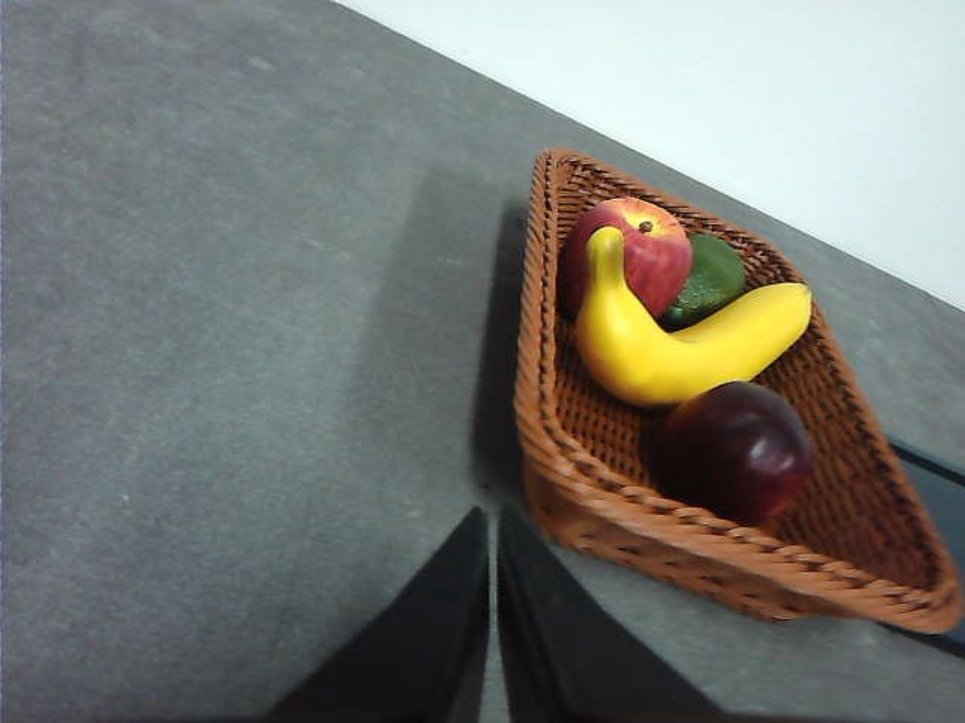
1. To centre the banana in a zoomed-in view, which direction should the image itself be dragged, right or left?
Left.
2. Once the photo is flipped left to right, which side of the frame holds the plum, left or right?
Left.
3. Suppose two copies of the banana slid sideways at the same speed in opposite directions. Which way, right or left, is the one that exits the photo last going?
Left.
